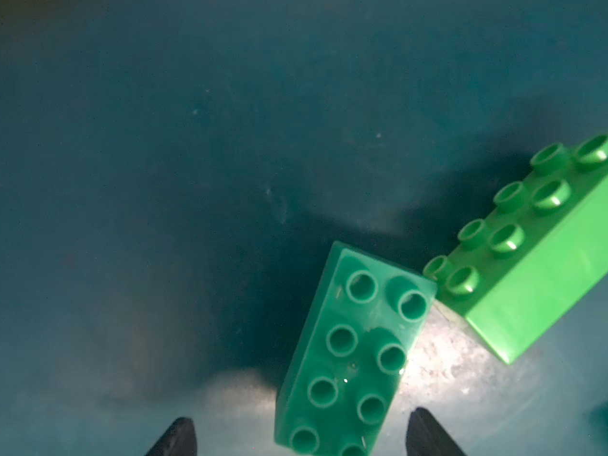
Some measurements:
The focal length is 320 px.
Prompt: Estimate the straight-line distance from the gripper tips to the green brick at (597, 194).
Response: 101 mm

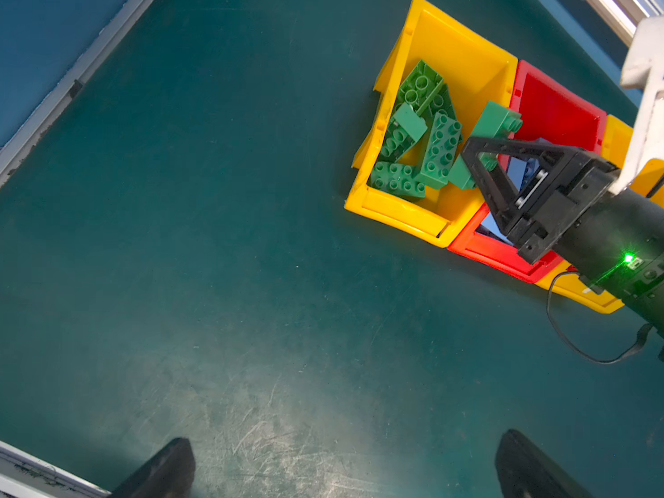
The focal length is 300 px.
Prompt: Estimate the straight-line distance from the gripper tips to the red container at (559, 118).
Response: 409 mm

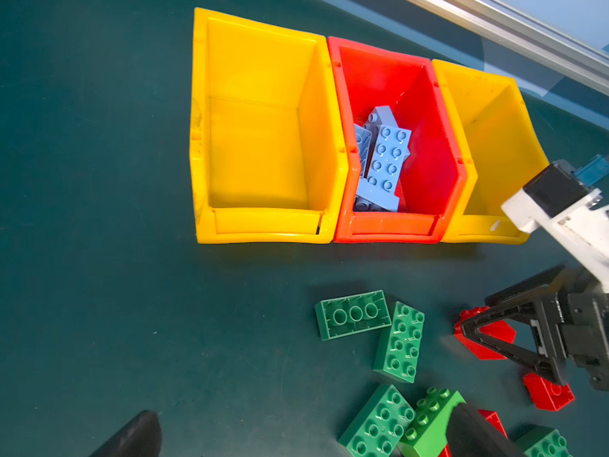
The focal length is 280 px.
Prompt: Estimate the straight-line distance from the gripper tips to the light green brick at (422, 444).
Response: 194 mm

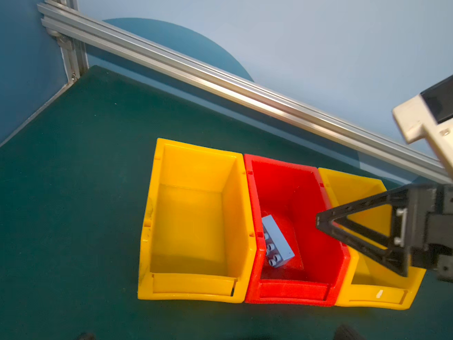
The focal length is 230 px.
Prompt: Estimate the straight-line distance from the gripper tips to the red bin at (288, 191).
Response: 316 mm

